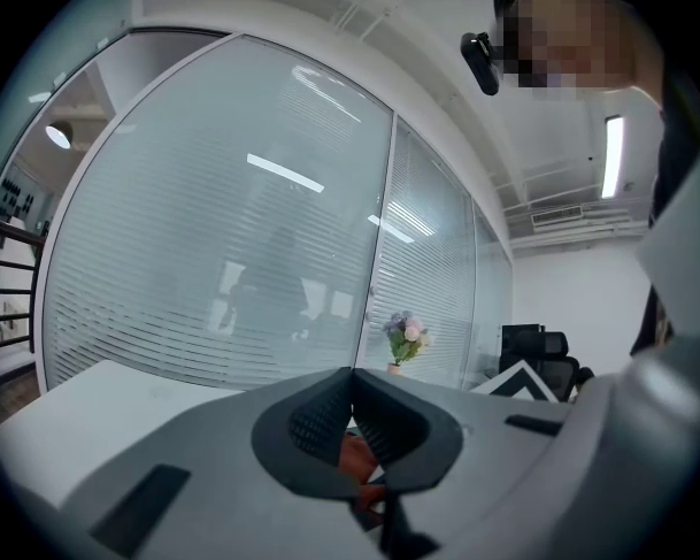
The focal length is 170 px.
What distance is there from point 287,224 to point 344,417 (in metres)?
0.53

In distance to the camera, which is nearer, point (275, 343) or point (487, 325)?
point (275, 343)

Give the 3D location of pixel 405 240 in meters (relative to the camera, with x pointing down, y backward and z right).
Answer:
(-0.187, -0.795, 0.263)

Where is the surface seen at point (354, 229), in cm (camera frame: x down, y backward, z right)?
(-19.3, -64.6, 1.7)

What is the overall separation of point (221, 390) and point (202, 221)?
0.46m

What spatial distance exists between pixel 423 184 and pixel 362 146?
0.47 meters

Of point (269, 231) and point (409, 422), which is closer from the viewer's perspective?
point (409, 422)

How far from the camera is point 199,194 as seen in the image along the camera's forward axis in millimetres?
372

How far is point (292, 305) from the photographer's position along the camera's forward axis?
0.51m

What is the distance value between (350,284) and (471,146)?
301.8cm

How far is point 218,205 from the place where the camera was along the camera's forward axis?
405mm

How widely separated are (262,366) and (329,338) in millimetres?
227

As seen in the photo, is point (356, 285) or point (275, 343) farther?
point (356, 285)

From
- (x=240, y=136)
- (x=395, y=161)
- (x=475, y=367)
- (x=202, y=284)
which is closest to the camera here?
(x=202, y=284)

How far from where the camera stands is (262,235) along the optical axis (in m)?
0.47

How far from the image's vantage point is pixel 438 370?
3.030ft

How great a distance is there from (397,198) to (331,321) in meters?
0.66

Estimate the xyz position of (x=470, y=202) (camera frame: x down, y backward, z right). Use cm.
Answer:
(-78.3, -145.5, 121.2)

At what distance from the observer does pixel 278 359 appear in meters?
0.47

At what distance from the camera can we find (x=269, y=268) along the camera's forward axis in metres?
0.48

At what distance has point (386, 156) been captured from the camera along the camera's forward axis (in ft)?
2.58

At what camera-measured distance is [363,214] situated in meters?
0.67

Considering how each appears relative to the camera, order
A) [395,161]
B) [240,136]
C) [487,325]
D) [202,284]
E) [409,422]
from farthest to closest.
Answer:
[487,325]
[395,161]
[240,136]
[202,284]
[409,422]
